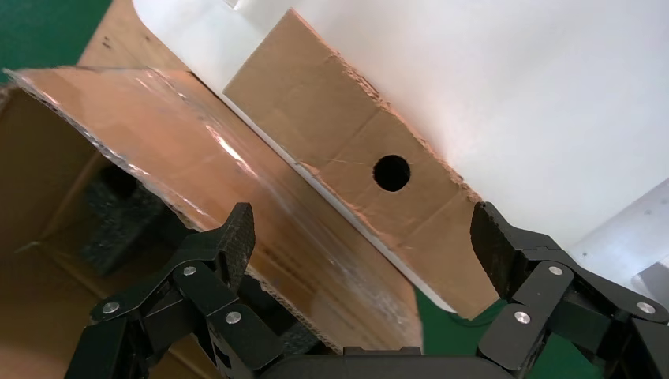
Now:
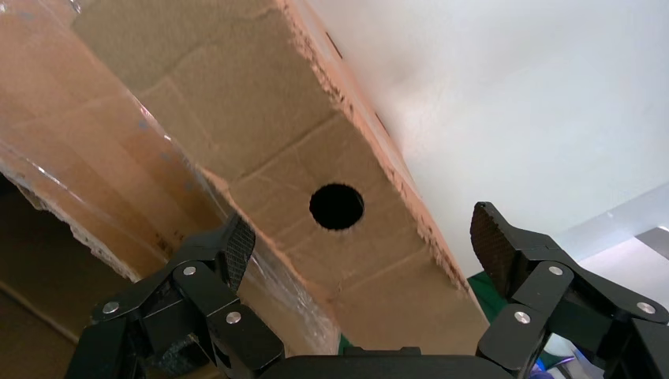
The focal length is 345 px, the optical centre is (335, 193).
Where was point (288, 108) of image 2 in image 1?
[349, 112]
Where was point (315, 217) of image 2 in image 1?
[378, 183]
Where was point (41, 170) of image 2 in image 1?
[188, 201]
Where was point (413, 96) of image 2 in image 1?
[446, 111]
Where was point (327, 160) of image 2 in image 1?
[379, 141]
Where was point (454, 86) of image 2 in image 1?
[480, 95]
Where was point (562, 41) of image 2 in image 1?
[570, 35]
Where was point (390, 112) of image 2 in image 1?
[428, 129]
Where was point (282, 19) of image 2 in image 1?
[337, 60]
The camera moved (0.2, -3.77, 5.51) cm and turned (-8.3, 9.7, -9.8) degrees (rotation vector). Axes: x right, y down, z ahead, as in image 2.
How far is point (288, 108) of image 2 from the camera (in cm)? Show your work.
In image 1: (349, 112)
Lens distortion: small
Corrected for the turn = (349, 112) rotated by (8.3, -9.7, 9.8) degrees = (309, 55)
Disparity in y = 55 - 108 = -53 px
Pixels from centre = 55 - 193 = -138 px
Depth = (focal length × move down - pixels from centre × move ahead) / disparity = (345 × (-3.77) - (-138) × 5.51) / (-53) = (-1300.65 - (-760.38)) / (-53) = -540.27 / (-53) = 10.2 cm
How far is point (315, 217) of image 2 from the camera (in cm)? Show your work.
In image 1: (378, 183)
Lens distortion: small
Corrected for the turn = (378, 183) rotated by (8.3, -9.7, 9.8) degrees = (325, 135)
Disparity in y = 135 - 217 = -82 px
Pixels from centre = 135 - 193 = -58 px
Depth = (focal length × move down - pixels from centre × move ahead) / disparity = (345 × (-3.77) - (-58) × 5.51) / (-82) = (-1300.65 - (-319.58)) / (-82) = -981.07 / (-82) = 12.0 cm
